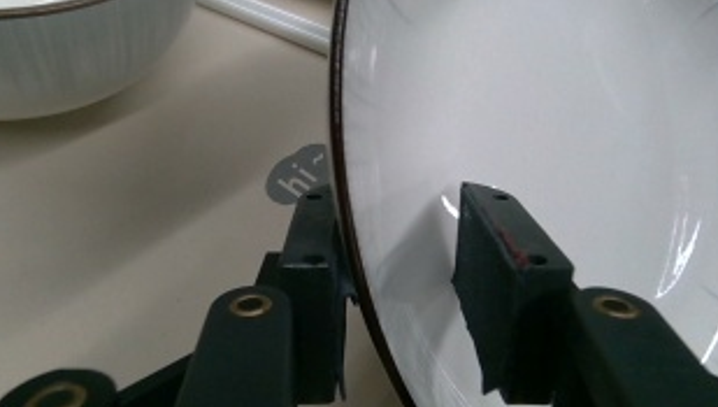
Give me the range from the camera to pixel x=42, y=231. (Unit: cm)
approx. 14.1 centimeters
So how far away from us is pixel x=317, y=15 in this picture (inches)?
approx. 8.6 inches
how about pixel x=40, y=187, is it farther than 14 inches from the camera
no
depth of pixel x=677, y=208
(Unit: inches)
approx. 6.7 inches
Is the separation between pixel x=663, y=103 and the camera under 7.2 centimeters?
no
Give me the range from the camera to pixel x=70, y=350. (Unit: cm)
approx. 12.9 centimeters
